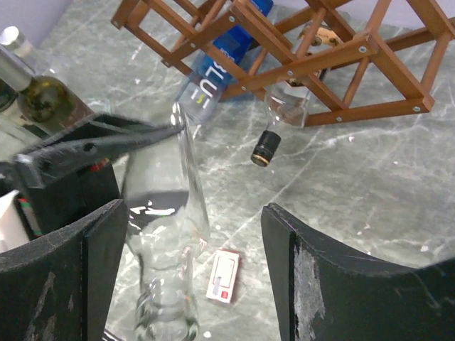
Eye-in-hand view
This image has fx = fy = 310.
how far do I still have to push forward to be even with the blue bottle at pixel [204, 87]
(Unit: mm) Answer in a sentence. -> Depth-wise, along the approach, the blue bottle at pixel [204, 87] lies in front of the fingers by 345 mm.
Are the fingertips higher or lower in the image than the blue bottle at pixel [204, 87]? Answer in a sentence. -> The fingertips are lower in the image.
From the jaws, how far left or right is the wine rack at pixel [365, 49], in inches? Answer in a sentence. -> The left-right offset of the wine rack at pixel [365, 49] with respect to the end effector is 6.6 in right.
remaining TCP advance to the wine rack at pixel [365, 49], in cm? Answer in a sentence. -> The fingertips would come level with the wine rack at pixel [365, 49] after a forward move of 21.5 cm.
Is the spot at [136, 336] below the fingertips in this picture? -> Yes.
